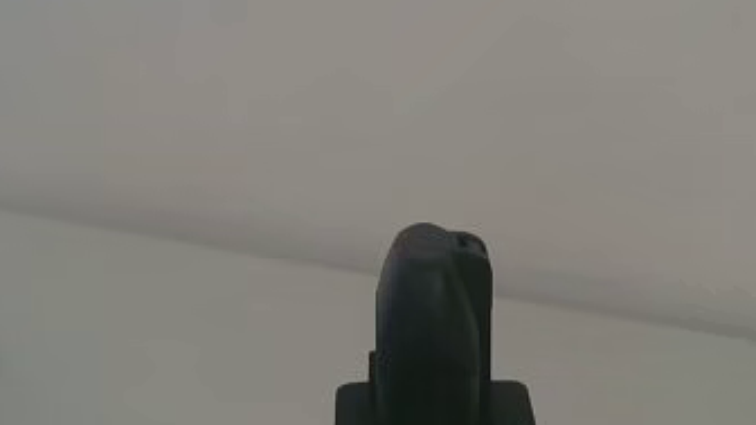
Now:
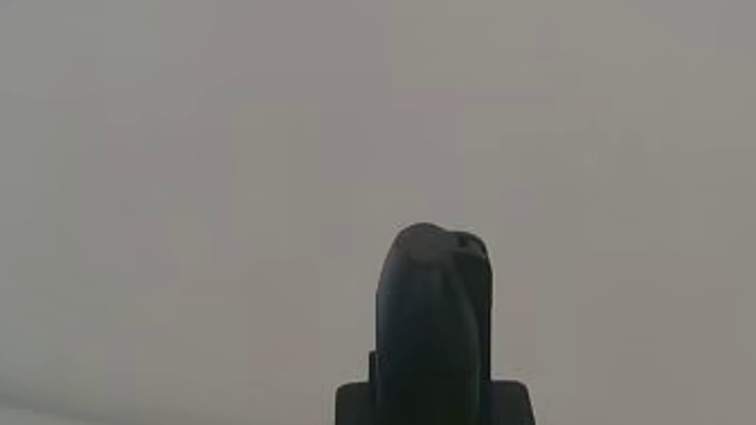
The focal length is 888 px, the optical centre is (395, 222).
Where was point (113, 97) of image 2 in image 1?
out of view
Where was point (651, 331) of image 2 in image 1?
[576, 120]
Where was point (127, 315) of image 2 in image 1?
[21, 96]
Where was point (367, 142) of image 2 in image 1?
out of view
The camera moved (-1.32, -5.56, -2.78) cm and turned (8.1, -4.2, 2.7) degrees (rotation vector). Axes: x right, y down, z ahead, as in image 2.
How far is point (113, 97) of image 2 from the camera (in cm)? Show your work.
Same point in image 1: out of view, so can't triangulate
Depth by eye ≈ 58.5 cm
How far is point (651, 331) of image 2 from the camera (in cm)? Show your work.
Same point in image 1: (576, 120)
Lens distortion: small
Without the rotation = (576, 120) rotated by (-8.1, 4.2, -2.7) degrees = (641, 235)
Disparity in y = 235 - 331 = -96 px
Pixels from centre = 235 - 222 = 13 px
Depth = (focal length * move down - pixels from centre * move ahead) / disparity = (888 * (-5.56) - 13 * (-2.78)) / (-96) = (-4937.28 - (-36.14)) / (-96) = -4901.14 / (-96) = 51.1 cm
